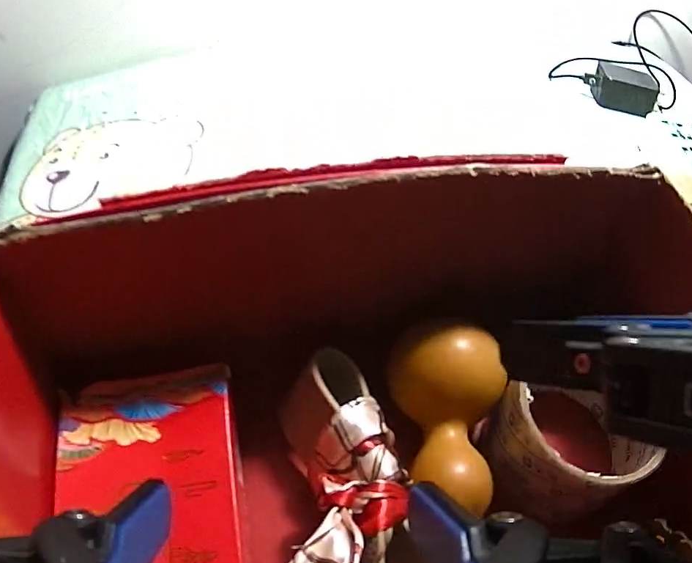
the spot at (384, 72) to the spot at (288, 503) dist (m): 0.42
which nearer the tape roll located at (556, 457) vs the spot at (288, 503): tape roll located at (556, 457)
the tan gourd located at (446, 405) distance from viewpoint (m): 0.24
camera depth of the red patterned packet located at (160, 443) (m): 0.21
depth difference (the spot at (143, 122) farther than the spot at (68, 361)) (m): 0.22
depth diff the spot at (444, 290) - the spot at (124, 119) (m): -0.19
